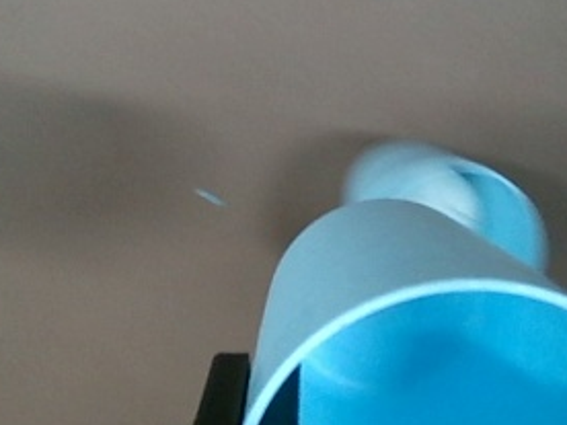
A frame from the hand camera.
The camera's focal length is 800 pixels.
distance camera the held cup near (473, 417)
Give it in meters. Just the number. 0.199
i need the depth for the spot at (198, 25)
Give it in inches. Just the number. 14.4
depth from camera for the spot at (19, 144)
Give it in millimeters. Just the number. 378
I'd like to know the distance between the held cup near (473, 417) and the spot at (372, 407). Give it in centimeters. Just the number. 2.8
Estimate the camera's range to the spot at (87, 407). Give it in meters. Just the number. 0.423
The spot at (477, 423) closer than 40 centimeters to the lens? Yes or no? yes
